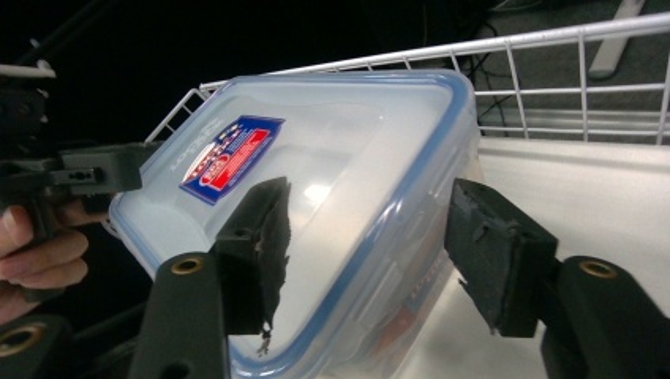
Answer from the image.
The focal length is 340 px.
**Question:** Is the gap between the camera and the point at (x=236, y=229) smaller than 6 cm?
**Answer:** nope

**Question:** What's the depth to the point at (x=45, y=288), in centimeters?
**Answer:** 25.7

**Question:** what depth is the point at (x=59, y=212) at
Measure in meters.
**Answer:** 0.253

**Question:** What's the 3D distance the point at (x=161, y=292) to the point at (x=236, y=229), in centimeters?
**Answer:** 2.1

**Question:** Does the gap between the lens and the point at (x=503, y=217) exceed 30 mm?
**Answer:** yep

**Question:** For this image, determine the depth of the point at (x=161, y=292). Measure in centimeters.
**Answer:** 6.5

